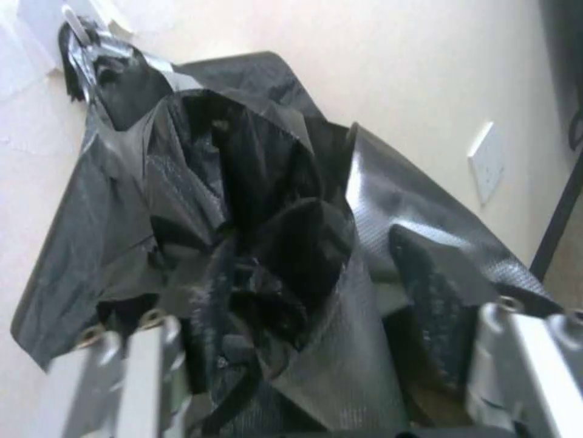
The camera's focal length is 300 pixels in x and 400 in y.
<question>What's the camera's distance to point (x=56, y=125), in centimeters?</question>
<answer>I'd say 24.4 centimeters.</answer>
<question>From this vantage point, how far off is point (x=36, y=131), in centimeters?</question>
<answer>Looks like 23.8 centimeters.</answer>
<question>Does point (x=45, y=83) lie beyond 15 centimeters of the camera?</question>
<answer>Yes</answer>
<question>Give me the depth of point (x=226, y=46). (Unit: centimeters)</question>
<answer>Roughly 29.8 centimeters from the viewpoint.</answer>
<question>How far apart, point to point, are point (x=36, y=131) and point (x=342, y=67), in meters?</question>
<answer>Around 0.307 meters, point to point.</answer>
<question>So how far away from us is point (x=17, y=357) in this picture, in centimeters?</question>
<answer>Somewhere near 24.6 centimeters.</answer>
